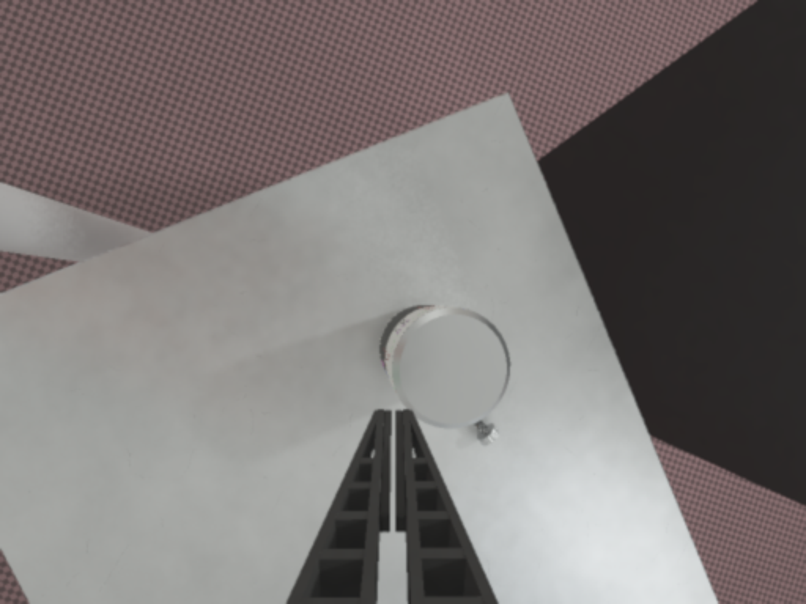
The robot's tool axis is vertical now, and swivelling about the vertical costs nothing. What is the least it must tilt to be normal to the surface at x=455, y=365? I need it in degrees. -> 0
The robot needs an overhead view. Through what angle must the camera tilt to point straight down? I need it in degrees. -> 8
